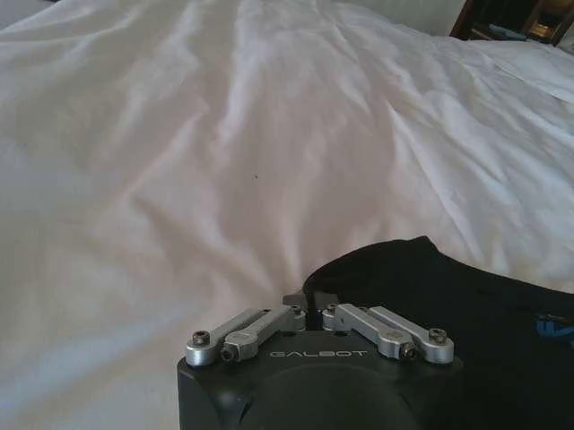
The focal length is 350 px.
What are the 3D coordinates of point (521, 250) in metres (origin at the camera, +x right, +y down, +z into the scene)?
(0.207, 0.027, 0.311)

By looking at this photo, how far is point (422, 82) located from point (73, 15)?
53.5 cm

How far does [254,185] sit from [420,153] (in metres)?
0.212

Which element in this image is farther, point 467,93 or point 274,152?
point 467,93

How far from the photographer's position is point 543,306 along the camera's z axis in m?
0.241

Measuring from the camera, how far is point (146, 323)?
0.172m

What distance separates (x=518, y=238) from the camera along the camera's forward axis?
324 mm

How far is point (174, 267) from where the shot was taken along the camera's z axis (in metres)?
0.203

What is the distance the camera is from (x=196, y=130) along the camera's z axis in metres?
0.308

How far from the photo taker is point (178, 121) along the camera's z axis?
1.016 feet

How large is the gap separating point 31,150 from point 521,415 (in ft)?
1.044

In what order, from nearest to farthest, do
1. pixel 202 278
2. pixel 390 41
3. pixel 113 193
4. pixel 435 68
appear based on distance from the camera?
pixel 202 278
pixel 113 193
pixel 435 68
pixel 390 41

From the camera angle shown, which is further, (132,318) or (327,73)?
(327,73)

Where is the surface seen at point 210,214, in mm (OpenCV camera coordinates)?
(-53, -3, 243)

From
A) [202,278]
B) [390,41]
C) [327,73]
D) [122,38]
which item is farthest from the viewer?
[390,41]

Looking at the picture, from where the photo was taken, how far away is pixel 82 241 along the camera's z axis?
0.644ft

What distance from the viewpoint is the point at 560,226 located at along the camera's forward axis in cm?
35.8

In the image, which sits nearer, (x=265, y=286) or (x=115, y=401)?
(x=115, y=401)

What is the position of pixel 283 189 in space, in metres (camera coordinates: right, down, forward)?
(-0.003, -0.024, 0.286)

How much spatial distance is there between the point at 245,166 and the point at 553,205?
0.337 m

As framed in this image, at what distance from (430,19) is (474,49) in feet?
7.201

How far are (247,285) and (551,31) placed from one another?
2.436m

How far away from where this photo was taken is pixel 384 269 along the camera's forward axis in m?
0.234
